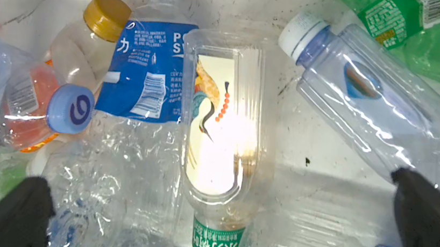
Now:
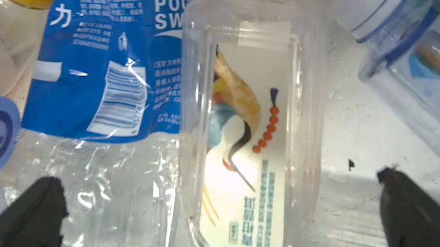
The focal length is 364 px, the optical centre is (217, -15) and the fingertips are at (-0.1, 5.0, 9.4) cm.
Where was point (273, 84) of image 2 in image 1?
[226, 79]
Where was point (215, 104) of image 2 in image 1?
[196, 92]
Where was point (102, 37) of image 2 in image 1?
[144, 58]
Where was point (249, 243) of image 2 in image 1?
[214, 182]
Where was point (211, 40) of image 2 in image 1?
[196, 54]
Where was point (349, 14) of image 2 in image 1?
[286, 44]
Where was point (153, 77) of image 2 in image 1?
[169, 81]
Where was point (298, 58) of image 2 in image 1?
[244, 65]
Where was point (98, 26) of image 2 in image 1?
[143, 51]
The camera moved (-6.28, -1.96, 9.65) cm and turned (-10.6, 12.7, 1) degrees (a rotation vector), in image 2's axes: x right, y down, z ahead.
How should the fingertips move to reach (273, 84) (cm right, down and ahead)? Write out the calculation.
In image 1: (226, 79)
Lens distortion: small
With the camera's turn undone = (226, 79) rotated by (10.6, -12.7, -1) degrees = (146, 11)
Parallax in x = 146 - 273 = -127 px
Pixels from centre = 146 - 217 = -71 px
Depth = (focal length * move right - pixels from centre * move ahead) / parallax = (364 * (-6.28) - (-71) * 9.65) / (-127) = (-2285.92 - (-685.15)) / (-127) = -1600.77 / (-127) = 12.6 cm
Right of the camera: about 1.9 cm
Down from the camera: about 3.2 cm
Offset = (right, down, depth) - fingertips = (1.9, 3.2, 12.6) - (-0.1, 5.0, 9.4) = (2.0, -1.8, 3.2) cm
Is that point where the fingertips would close? no
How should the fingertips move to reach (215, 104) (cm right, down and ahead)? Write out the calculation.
In image 1: (196, 92)
Lens distortion: small
With the camera's turn undone = (196, 92) rotated by (10.6, -12.7, -1) degrees = (116, 25)
Parallax in x = 116 - 215 = -99 px
Pixels from centre = 116 - 217 = -101 px
Depth = (focal length * move right - pixels from centre * move ahead) / parallax = (364 * (-6.28) - (-101) * 9.65) / (-99) = (-2285.92 - (-974.65)) / (-99) = -1311.27 / (-99) = 13.2 cm
Right of the camera: about -0.1 cm
Down from the camera: about 4.1 cm
Offset = (right, down, depth) - fingertips = (-0.1, 4.1, 13.2) - (-0.1, 5.0, 9.4) = (0.0, -0.9, 3.8) cm
Is that point where the fingertips would close? no
